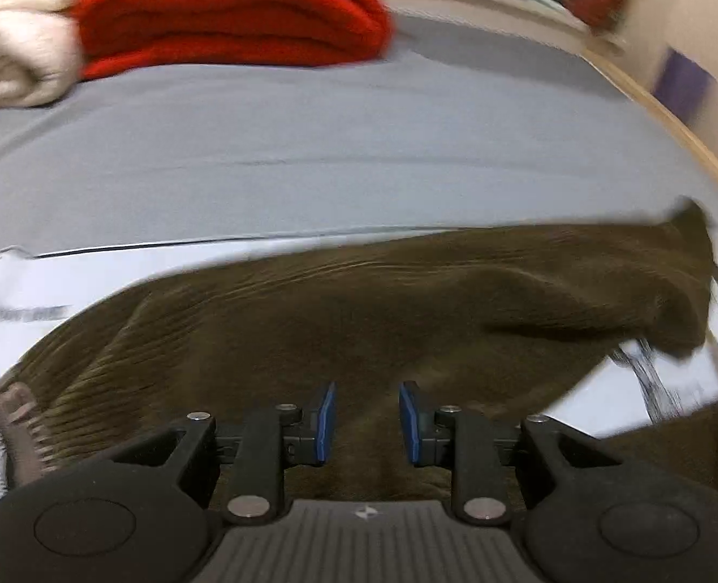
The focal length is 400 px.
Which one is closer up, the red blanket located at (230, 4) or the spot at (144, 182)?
It looks like the spot at (144, 182) is nearer.

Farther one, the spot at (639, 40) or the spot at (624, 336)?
It's the spot at (639, 40).

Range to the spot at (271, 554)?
About 49 mm.

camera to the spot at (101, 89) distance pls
It's roughly 529 mm from the lens.

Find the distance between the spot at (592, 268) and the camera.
Maybe 334 mm.

